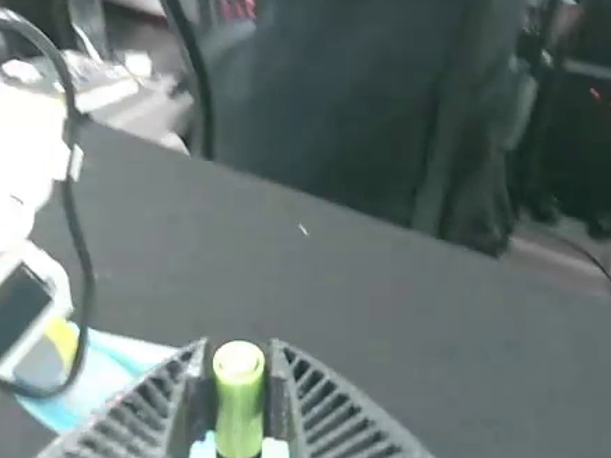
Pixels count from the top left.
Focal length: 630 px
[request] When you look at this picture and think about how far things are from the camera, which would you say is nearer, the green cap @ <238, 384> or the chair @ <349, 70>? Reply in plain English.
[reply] Looks like the green cap.
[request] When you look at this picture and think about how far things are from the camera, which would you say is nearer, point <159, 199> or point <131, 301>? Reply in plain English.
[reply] Looks like point <131, 301>.
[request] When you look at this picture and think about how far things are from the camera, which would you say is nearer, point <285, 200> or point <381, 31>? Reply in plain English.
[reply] Looks like point <285, 200>.
